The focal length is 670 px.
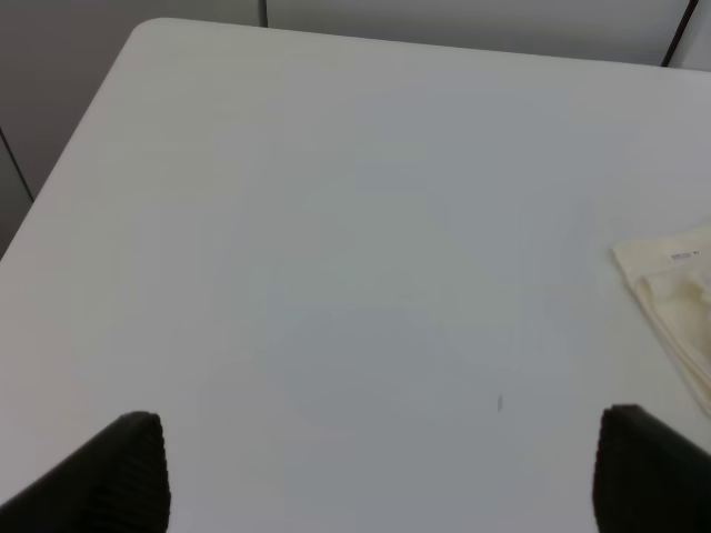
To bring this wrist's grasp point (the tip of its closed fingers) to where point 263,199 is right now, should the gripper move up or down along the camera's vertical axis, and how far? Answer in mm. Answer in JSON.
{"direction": "up", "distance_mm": 81}

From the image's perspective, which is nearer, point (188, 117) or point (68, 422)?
point (68, 422)

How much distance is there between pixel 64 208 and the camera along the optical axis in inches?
17.86

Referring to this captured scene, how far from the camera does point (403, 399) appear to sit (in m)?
0.378

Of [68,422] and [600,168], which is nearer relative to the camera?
[68,422]

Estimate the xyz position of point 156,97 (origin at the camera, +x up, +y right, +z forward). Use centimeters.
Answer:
(13.8, -16.3, 53.5)

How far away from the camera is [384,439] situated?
36.2cm

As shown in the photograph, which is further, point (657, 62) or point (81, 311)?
point (657, 62)

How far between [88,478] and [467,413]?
0.300 meters

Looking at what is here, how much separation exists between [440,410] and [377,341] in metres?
0.056

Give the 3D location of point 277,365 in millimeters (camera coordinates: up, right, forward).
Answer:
(-54, -49, 386)

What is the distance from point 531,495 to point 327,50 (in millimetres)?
414

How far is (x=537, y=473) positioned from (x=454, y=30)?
1.454 feet

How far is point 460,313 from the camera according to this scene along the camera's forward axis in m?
0.421

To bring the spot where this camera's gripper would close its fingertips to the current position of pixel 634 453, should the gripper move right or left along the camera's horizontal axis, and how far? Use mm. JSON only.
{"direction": "right", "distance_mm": 39}

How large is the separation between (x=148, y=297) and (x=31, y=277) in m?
0.072

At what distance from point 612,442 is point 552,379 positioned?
0.291m

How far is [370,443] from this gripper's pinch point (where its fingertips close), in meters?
0.244

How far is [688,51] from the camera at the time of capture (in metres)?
0.627

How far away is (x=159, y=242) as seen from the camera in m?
0.442

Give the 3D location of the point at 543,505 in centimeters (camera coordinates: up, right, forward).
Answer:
(-11.9, 9.2, 34.5)

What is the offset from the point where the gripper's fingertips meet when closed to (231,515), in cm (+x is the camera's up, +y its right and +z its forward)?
(-8.8, -6.7, 20.6)

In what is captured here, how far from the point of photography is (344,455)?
35.4 centimetres

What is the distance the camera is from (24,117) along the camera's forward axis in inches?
30.61

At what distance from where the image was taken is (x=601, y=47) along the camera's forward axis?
647mm
